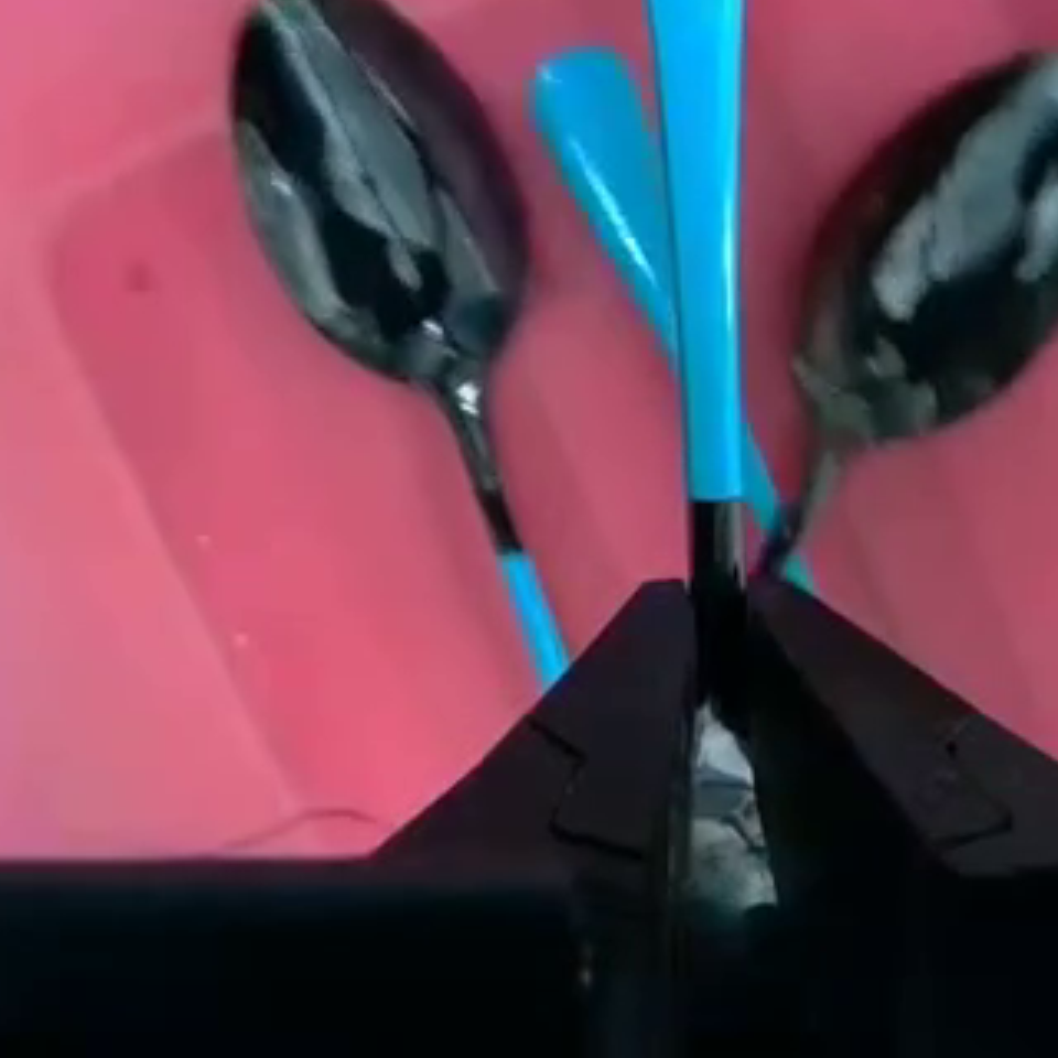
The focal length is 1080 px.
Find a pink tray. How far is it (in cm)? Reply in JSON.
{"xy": [117, 517], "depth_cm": 19.5}
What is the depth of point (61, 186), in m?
0.189
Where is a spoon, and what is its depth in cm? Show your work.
Pixel: (960, 233)
Edges: (822, 232), (1005, 385)
Size in pixels = √((1005 - 822)² + (385 - 232)²) = 239 px
Actual size ≈ 3.7 cm
Depth = focal length · actual size / size in pixels = 1080 · 3.7 / 239 = 16.7 cm
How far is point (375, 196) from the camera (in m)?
0.162
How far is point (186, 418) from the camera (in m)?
0.192
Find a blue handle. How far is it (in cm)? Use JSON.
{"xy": [586, 100], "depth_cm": 17.6}
